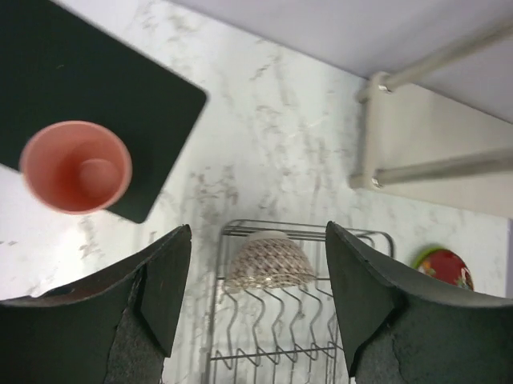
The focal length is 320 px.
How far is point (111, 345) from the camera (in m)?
0.072
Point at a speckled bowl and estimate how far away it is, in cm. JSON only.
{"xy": [269, 262], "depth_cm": 35.8}
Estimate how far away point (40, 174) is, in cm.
29.2
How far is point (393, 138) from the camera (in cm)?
51.4
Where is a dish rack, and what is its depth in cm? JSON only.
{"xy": [271, 336], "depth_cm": 48.1}
